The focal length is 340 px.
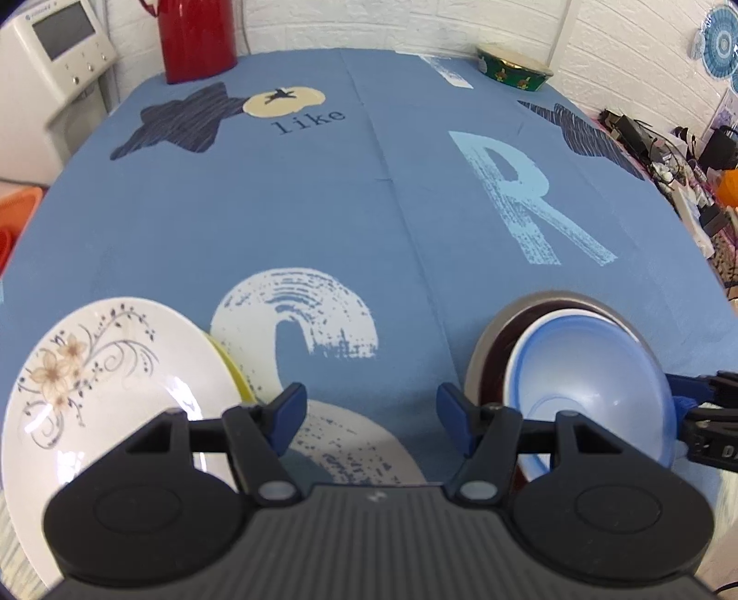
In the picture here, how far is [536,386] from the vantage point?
0.169 meters

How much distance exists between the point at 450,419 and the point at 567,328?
0.281 ft

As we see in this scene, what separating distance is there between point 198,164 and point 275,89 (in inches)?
7.72

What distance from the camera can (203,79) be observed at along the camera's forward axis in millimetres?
416

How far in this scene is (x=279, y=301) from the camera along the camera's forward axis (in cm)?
20.7

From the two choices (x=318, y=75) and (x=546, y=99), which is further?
(x=546, y=99)

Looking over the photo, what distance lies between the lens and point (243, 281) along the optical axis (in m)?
0.212

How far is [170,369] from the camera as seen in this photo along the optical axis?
150mm

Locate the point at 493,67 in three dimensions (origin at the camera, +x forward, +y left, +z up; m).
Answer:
(0.491, -0.204, 0.437)

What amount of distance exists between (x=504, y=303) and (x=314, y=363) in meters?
0.132

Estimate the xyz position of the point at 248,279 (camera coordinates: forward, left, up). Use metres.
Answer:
(0.213, 0.087, 0.018)

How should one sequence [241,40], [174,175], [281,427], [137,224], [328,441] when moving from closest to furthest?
[281,427] → [328,441] → [137,224] → [174,175] → [241,40]

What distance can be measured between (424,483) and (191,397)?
12.5cm

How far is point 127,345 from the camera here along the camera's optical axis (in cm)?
15.0

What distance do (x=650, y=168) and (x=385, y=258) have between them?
0.793 m

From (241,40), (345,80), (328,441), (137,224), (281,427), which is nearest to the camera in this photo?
(281,427)

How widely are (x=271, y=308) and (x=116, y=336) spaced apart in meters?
0.098

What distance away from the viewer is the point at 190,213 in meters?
0.240

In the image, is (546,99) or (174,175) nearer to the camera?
(174,175)

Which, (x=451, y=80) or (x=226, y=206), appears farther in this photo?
(x=451, y=80)

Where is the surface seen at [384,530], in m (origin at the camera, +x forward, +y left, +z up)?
(0.049, -0.001, -0.037)

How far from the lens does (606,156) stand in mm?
405

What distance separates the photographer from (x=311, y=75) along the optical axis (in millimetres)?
422
